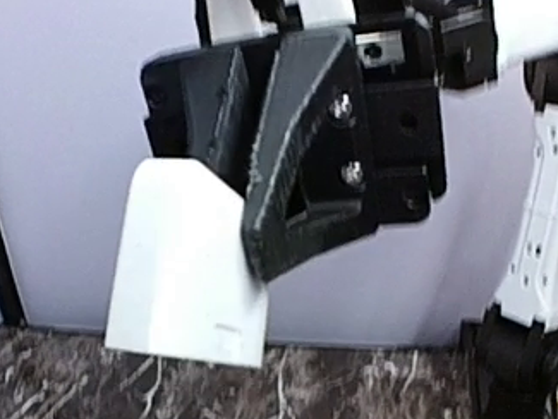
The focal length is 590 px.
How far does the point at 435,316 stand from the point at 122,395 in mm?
440

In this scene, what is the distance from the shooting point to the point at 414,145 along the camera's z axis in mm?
193

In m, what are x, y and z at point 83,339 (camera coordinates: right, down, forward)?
(-0.286, 0.187, 0.814)

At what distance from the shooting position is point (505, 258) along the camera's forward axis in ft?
2.47

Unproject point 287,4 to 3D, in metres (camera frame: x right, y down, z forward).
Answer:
(0.004, -0.068, 0.188)

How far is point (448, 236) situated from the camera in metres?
0.76

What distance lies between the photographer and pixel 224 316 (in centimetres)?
11.2

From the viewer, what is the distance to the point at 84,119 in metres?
0.80

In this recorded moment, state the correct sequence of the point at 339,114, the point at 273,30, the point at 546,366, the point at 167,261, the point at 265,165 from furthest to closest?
the point at 546,366, the point at 273,30, the point at 339,114, the point at 265,165, the point at 167,261

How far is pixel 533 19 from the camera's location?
1.177ft

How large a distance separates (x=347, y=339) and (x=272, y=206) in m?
0.75

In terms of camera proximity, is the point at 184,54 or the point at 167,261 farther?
the point at 184,54

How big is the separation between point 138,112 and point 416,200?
2.097 ft

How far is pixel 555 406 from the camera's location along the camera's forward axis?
1.808 ft

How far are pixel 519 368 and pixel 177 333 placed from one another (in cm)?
47.7

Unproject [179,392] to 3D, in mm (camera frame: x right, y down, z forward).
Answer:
(-120, 222, 686)

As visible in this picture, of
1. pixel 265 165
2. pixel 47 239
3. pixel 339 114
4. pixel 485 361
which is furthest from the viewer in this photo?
pixel 47 239

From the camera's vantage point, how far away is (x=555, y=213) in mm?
479

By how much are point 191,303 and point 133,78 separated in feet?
2.32

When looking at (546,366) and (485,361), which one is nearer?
(546,366)

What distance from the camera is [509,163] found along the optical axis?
0.71 metres

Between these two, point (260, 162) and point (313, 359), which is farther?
point (313, 359)

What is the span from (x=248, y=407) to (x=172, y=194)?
598mm
